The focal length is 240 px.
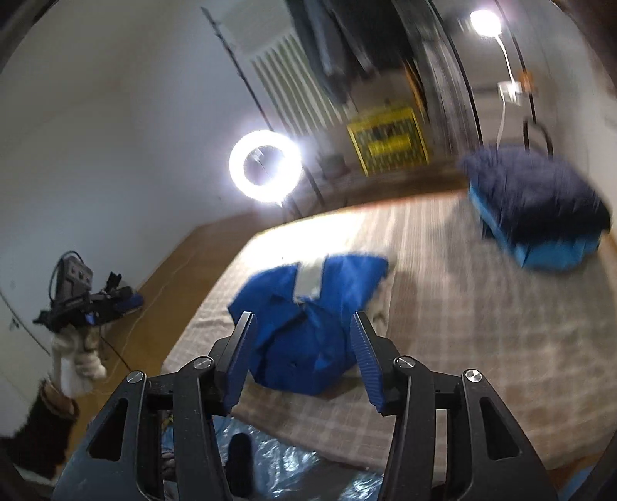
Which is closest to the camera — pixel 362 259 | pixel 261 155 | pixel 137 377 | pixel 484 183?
pixel 137 377

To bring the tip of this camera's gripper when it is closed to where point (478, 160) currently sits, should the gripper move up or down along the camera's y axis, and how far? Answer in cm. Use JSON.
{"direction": "up", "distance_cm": 23.9}

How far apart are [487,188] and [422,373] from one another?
37.8 cm

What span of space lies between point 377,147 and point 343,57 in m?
0.445

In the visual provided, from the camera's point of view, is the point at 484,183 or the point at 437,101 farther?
the point at 437,101

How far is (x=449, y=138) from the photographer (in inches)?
28.01

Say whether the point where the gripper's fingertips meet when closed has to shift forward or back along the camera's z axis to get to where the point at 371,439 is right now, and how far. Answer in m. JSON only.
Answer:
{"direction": "forward", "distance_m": 0.078}

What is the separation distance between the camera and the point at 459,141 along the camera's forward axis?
71.6 centimetres

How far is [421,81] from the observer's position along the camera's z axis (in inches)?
24.50

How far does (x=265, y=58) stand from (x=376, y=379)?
1364 millimetres

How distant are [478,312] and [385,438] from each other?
209 mm

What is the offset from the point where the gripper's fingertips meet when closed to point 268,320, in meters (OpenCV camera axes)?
(-0.076, 0.091, 0.340)

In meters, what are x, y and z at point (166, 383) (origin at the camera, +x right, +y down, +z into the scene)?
(-0.050, 0.046, 0.068)

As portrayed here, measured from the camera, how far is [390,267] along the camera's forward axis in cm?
43.0

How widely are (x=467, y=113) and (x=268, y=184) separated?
2.947 ft

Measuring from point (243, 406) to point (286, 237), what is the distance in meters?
0.549

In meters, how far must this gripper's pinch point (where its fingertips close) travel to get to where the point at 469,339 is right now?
0.252

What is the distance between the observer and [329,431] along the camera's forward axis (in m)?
0.241

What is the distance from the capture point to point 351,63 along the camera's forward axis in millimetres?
669

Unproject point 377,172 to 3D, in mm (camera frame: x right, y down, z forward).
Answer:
(343, -399, 1061)

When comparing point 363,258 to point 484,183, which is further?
point 363,258

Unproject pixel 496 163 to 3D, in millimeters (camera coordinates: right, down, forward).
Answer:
(380, -186, 339)

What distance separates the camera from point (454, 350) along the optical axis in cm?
24.7

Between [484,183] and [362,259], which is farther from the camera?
[362,259]

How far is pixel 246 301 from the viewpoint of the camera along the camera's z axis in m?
0.495

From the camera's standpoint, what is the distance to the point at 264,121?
125.0 cm

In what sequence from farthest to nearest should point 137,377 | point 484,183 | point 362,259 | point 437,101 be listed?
point 437,101
point 362,259
point 484,183
point 137,377
